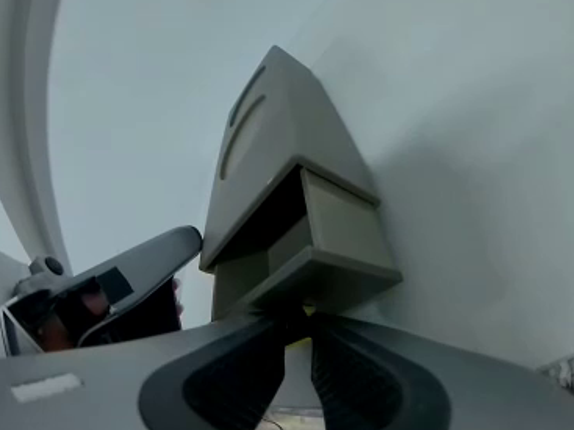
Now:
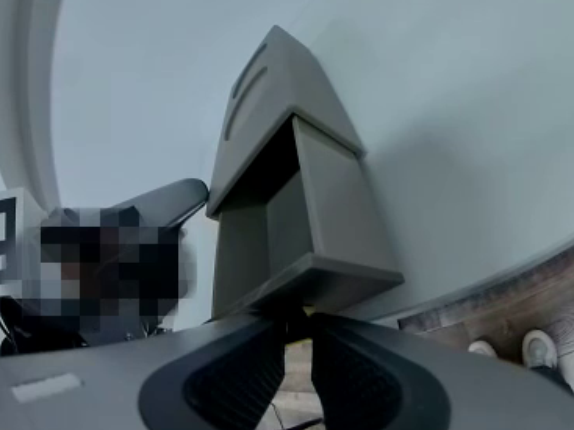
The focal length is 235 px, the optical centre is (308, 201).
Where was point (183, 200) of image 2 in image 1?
[174, 255]
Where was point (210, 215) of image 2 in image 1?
[204, 268]
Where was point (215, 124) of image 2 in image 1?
[214, 145]
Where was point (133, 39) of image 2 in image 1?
[129, 59]
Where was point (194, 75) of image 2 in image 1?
[192, 96]
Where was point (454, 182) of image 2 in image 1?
[497, 253]
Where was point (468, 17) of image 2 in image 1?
[498, 39]
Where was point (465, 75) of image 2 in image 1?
[503, 112]
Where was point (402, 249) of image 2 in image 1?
[432, 330]
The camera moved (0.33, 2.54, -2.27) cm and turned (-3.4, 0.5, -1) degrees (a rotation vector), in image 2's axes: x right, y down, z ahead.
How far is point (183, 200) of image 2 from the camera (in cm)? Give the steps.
In image 1: (174, 255)
Lens distortion: too large to triangulate
Depth ≈ 15.9 cm
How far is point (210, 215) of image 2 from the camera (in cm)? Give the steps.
In image 1: (204, 268)
Lens distortion: too large to triangulate
Depth ≈ 17.3 cm
